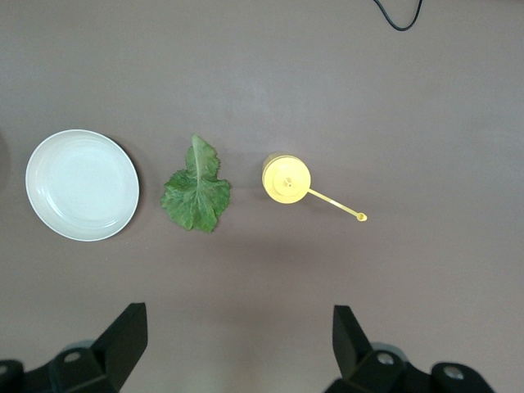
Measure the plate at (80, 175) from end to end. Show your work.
True size ≈ 19.9 cm
Endpoints: (29, 159), (134, 211)
Apparent size = √((134 - 29)² + (211 - 159)²) = 117 px
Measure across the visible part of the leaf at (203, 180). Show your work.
True size ≈ 13.9 cm
Endpoints: (179, 223), (217, 158)
Apparent size = √((217 - 179)² + (223 - 158)²) = 75 px
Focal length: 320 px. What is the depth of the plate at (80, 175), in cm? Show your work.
Distance = focal length · true size / apparent size = 320 · 19.9 / 117 = 54.4 cm
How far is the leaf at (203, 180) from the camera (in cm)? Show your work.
Distance = focal length · true size / apparent size = 320 · 13.9 / 75 = 59.3 cm
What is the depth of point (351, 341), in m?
0.117
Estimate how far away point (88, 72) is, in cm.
54.3
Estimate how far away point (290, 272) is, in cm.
60.7
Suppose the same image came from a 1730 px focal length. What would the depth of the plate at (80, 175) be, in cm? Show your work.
Distance = focal length · true size / apparent size = 1730 · 19.9 / 117 = 294.2 cm
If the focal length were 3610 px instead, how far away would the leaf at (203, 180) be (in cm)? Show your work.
Distance = focal length · true size / apparent size = 3610 · 13.9 / 75 = 669.1 cm
